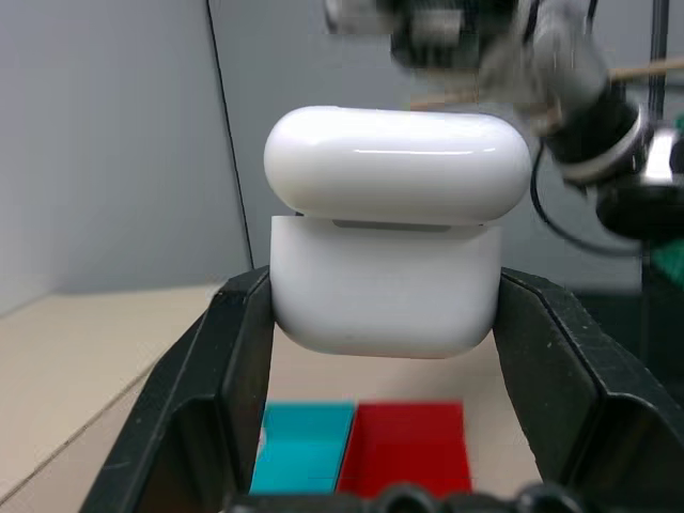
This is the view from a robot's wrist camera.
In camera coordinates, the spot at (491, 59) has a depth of 0.240 m.
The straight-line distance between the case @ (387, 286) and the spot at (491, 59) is 0.209 m.
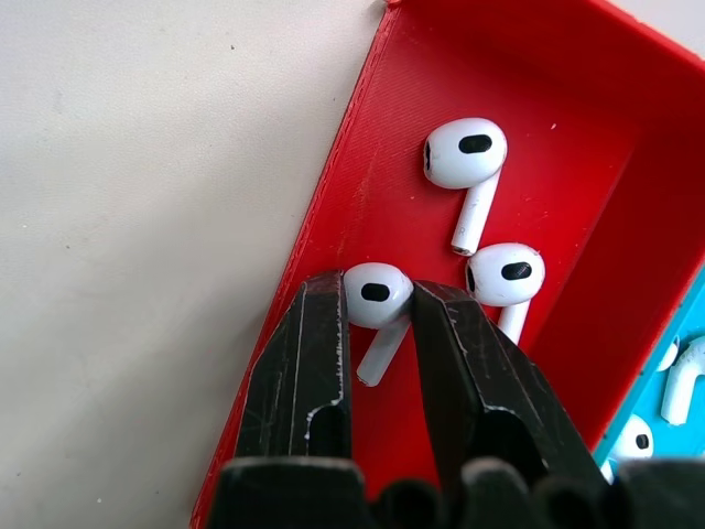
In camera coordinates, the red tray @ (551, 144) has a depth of 0.105 m.
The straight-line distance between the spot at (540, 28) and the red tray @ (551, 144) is 0.032 m.
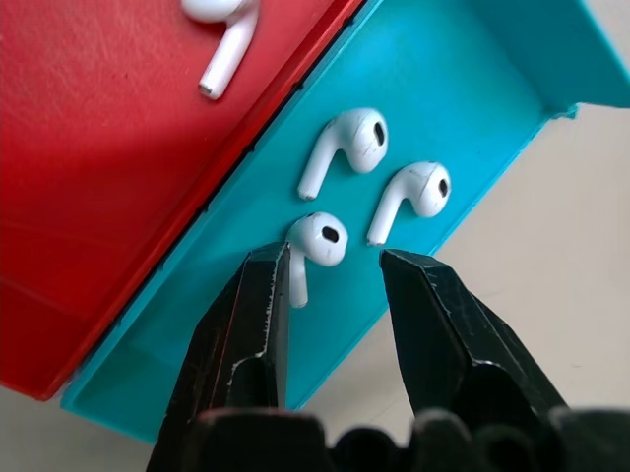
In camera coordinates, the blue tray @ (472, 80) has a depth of 0.118 m.
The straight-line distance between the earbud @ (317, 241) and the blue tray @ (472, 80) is 0.069 m.
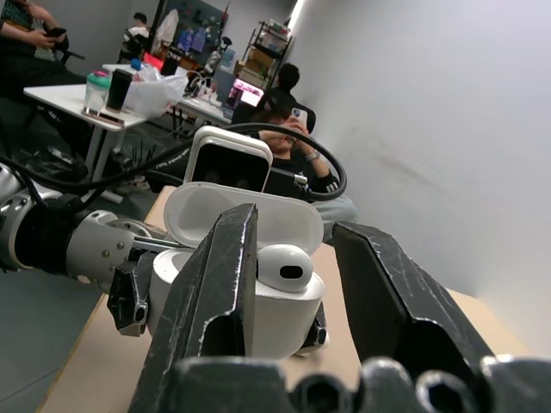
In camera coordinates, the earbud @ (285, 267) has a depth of 0.133 m.
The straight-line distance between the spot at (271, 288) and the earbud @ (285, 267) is 0.010 m.
